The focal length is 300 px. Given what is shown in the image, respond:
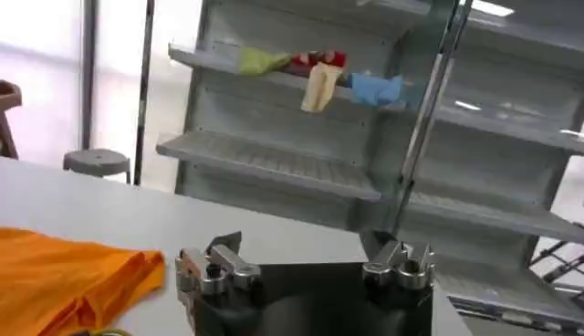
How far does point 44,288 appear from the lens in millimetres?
335

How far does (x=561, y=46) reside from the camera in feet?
3.503

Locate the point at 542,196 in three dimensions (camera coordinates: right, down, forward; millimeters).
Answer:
(1280, 119, 1550)

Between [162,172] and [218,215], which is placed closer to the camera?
[218,215]

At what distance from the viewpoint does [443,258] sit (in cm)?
158.5

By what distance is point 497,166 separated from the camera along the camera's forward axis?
1516mm

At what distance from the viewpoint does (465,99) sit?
56.66 inches

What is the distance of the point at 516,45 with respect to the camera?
117.0 cm

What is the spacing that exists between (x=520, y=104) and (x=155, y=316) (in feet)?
5.750

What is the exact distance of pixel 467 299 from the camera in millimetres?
1283

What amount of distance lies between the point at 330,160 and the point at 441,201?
53.8 centimetres

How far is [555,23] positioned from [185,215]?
1.371 metres

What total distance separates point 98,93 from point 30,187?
1430 millimetres

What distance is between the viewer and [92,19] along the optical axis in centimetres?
160.7

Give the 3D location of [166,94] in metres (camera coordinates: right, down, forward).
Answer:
(-0.719, -0.439, 1.673)

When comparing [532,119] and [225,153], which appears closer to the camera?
[225,153]

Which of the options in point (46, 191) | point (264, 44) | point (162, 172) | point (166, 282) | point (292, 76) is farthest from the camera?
point (162, 172)
